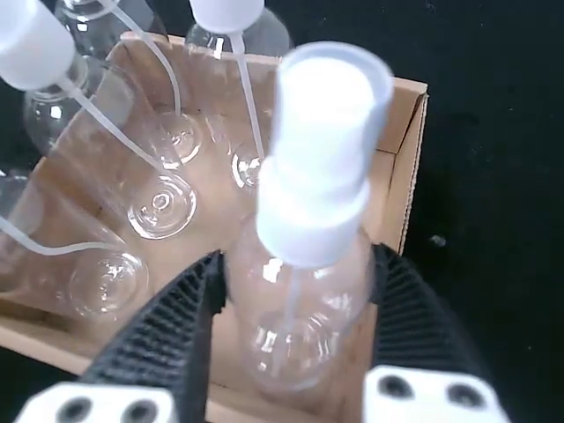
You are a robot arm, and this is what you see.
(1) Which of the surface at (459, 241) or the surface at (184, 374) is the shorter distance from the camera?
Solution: The surface at (184, 374).
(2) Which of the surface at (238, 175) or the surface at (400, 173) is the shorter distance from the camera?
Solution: The surface at (400, 173).
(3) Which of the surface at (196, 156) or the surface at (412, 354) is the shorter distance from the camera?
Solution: The surface at (412, 354).
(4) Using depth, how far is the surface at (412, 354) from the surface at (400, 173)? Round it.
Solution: About 11 centimetres.
